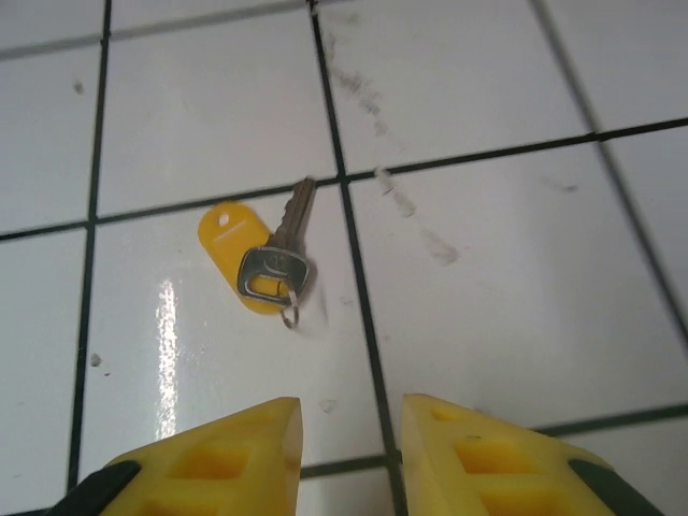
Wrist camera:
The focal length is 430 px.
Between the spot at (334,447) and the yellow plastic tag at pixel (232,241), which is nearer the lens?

spot at (334,447)

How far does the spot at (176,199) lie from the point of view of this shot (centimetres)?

16.5

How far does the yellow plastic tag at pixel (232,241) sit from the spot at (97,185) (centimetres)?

6.5

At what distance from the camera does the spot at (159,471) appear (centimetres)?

6.2

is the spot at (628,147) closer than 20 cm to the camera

yep

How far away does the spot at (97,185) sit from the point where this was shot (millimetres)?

170

